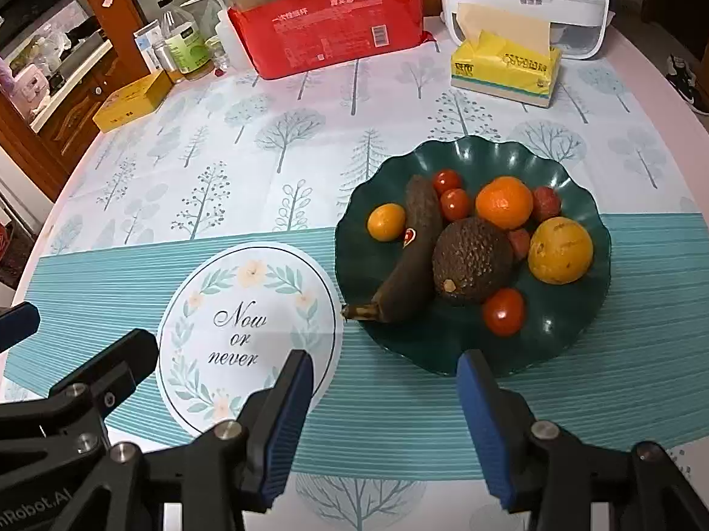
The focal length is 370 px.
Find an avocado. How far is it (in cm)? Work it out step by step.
Pixel: (472, 260)
Edges: (452, 303), (492, 224)
Size in pixels = sqrt((492 - 452)**2 + (303 - 224)**2) = 89 px
Actual size ~ 6.4 cm
Depth = focal length * actual size / size in pixels = 370 * 6.4 / 89 = 26.6 cm
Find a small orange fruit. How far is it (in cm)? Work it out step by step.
Pixel: (387, 222)
Edges: (386, 203), (386, 242)
Size in pixels = 242 - 203 = 39 px
Actual size ~ 3.3 cm
Depth = focal length * actual size / size in pixels = 370 * 3.3 / 39 = 31.3 cm
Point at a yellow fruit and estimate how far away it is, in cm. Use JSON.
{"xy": [561, 250], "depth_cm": 25.3}
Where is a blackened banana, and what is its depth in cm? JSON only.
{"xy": [414, 257], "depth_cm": 28.2}
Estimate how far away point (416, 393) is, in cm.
26.7
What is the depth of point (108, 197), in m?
0.47
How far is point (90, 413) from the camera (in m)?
0.07
